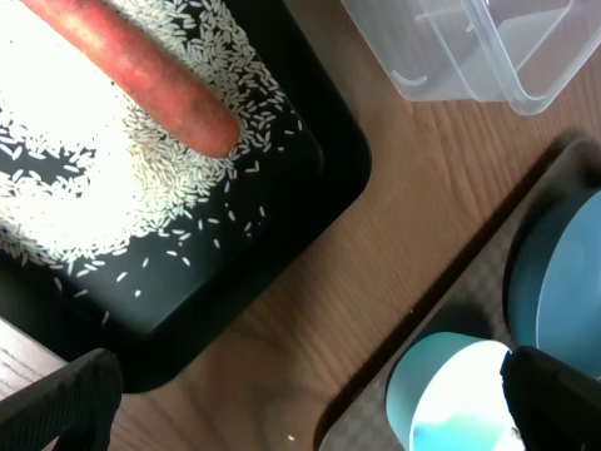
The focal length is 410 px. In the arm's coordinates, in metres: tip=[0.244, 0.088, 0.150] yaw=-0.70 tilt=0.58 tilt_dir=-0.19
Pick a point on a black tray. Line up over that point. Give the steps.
Black tray: pixel (162, 327)
Where the gripper would land: (174, 239)
Error right in the image ~ -0.010 m
Error up in the image ~ -0.052 m
Image right, in the arm's axes = (cos(yaw), sin(yaw)) = (cos(-0.70), sin(-0.70)) = (0.765, -0.644)
Image up, in the arm's axes = (-sin(yaw), cos(yaw)) = (0.644, 0.765)
Move = error right * image right + error up * image up = -0.010 * (0.765, -0.644) + (-0.052) * (0.644, 0.765) = (-0.041, -0.033) m
Target = tip + move = (0.244, 0.088) + (-0.041, -0.033) = (0.203, 0.055) m
Distance to move = sqrt((-0.041)**2 + (-0.033)**2) = 0.053 m
Lined up before the move (within 0.02 m)? 0.053 >= 0.02, so no
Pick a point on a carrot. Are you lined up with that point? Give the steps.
Carrot: pixel (173, 95)
Where the gripper would land: (174, 239)
Error right in the image ~ -0.003 m
Error up in the image ~ 0.075 m
Image right, in the arm's axes = (cos(yaw), sin(yaw)) = (cos(-0.70), sin(-0.70)) = (0.765, -0.644)
Image up, in the arm's axes = (-sin(yaw), cos(yaw)) = (0.644, 0.765)
Move = error right * image right + error up * image up = -0.003 * (0.765, -0.644) + 0.075 * (0.644, 0.765) = (0.046, 0.059) m
Target = tip + move = (0.244, 0.088) + (0.046, 0.059) = (0.290, 0.147) m
Distance to move = sqrt(0.046**2 + 0.059**2) = 0.075 m
Lined up (within 0.02 m)? 0.075 >= 0.02, so no
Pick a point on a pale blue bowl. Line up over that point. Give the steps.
Pale blue bowl: pixel (584, 264)
Where the gripper would land: (174, 239)
Error right in the image ~ 0.414 m
Error up in the image ~ -0.067 m
Image right, in the arm's axes = (cos(yaw), sin(yaw)) = (cos(-0.70), sin(-0.70)) = (0.765, -0.644)
Image up, in the arm's axes = (-sin(yaw), cos(yaw)) = (0.644, 0.765)
Move = error right * image right + error up * image up = 0.414 * (0.765, -0.644) + (-0.067) * (0.644, 0.765) = (0.274, -0.318) m
Target = tip + move = (0.244, 0.088) + (0.274, -0.318) = (0.518, -0.230) m
Distance to move = sqrt(0.274**2 + (-0.318)**2) = 0.420 m
Lined up before the move (within 0.02 m)? 0.420 >= 0.02, so no
